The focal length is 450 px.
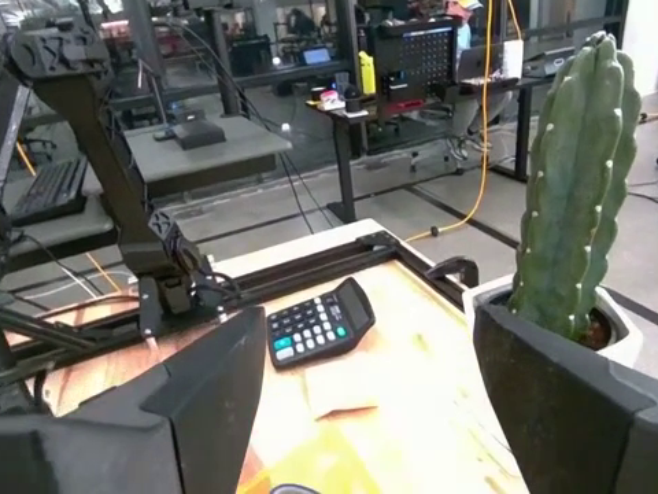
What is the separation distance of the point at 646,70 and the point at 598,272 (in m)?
5.43

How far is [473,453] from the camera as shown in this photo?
435 mm

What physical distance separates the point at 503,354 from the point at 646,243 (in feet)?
9.24

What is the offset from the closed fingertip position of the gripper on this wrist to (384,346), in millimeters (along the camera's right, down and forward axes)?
(63, 115, 485)

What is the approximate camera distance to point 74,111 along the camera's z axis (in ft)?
1.52

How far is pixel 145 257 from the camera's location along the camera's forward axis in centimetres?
60.2

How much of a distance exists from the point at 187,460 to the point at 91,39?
50.3cm

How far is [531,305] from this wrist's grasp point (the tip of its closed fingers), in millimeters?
314

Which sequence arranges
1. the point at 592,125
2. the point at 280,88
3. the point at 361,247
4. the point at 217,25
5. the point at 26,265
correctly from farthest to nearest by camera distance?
the point at 280,88 > the point at 217,25 > the point at 26,265 > the point at 361,247 > the point at 592,125

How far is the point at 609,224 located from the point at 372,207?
9.780 feet

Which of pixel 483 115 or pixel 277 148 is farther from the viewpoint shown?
pixel 483 115

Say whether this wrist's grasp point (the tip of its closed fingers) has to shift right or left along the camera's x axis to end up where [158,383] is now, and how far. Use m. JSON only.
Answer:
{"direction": "left", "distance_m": 0.037}

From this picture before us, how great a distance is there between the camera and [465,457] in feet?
1.42

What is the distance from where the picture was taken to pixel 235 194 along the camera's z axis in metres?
3.81

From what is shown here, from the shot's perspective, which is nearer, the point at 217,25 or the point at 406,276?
the point at 406,276

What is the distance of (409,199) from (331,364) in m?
2.88

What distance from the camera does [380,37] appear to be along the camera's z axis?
7.317ft

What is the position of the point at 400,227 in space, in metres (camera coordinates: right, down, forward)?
(0.481, -0.132, 2.948)

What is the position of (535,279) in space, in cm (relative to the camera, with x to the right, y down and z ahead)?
(17.2, 2.7, 36.5)

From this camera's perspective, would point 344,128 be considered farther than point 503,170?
No

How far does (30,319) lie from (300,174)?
3317 mm

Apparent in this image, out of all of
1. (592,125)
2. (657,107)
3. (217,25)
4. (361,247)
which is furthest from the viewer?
(657,107)

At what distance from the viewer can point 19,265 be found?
0.91 meters

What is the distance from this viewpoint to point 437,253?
2563 mm

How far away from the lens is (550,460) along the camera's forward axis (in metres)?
0.07

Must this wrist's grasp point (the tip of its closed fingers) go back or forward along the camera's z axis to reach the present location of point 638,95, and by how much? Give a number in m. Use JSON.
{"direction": "forward", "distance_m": 0.196}

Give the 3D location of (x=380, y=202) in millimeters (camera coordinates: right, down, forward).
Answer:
(392, -338, 3362)
